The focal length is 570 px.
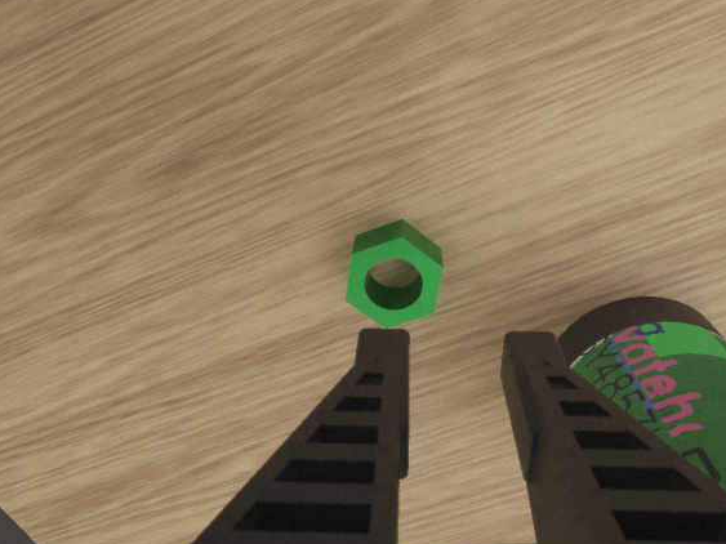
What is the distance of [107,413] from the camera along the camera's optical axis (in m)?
0.207

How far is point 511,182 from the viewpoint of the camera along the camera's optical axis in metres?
0.159

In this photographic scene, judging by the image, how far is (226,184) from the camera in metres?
0.166

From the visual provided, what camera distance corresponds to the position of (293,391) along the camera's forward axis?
19.7 centimetres

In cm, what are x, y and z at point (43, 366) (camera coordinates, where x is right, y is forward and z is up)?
(-10.6, 20.0, -3.1)

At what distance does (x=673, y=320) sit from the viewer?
159 mm

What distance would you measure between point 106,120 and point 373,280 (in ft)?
0.284

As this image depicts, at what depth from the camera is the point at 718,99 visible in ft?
0.473

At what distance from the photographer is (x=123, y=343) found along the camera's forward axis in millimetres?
193

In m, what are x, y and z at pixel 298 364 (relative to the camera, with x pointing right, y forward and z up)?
(-0.021, 0.192, -0.030)

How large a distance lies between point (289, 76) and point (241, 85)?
0.013 metres

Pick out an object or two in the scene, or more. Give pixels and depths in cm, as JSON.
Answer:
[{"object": "bottle", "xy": [721, 422], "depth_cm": 12.2}, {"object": "nut", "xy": [401, 298], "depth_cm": 17.0}]

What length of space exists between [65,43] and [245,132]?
50 mm

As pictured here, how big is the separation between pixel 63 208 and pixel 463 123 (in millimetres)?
118

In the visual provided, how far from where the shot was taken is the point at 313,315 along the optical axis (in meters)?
0.183
